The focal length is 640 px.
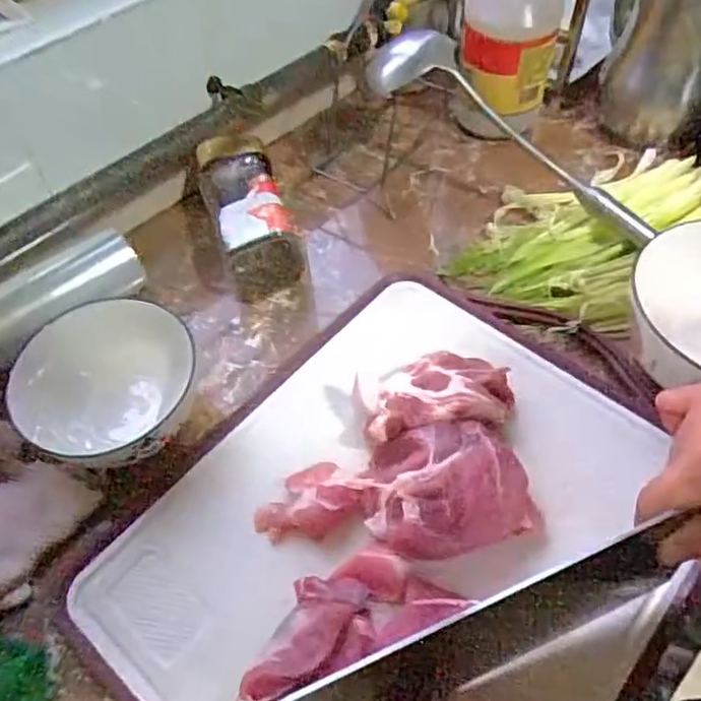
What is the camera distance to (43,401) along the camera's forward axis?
438mm

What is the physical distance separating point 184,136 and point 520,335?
323 millimetres

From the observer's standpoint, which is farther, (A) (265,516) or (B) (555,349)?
(B) (555,349)

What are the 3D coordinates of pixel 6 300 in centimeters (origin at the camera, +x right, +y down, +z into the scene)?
(-27.7, -4.0, 51.1)

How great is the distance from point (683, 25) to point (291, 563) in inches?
21.81

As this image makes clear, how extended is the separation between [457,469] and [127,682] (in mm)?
228

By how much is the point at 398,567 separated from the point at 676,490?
168 mm

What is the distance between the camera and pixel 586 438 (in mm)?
446

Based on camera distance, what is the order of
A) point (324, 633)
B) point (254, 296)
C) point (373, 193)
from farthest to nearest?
point (373, 193) > point (254, 296) > point (324, 633)

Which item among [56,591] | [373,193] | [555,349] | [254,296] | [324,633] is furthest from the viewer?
[373,193]

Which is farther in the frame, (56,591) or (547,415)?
(547,415)

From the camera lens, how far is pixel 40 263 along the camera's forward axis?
514 mm

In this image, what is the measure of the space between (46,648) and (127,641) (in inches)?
2.27

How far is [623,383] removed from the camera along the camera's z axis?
18.40 inches

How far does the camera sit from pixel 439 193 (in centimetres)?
62.9

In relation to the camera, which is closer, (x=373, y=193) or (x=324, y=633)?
(x=324, y=633)

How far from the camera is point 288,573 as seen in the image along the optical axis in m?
0.397

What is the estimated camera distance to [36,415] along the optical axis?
0.434 meters

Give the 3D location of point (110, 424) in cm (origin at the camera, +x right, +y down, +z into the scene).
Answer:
(-17.1, 5.2, 45.2)

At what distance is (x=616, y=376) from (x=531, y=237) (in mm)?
151

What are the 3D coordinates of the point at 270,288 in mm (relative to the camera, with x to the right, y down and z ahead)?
(-68, -54, 545)

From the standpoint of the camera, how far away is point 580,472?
1.428ft

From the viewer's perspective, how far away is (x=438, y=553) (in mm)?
371
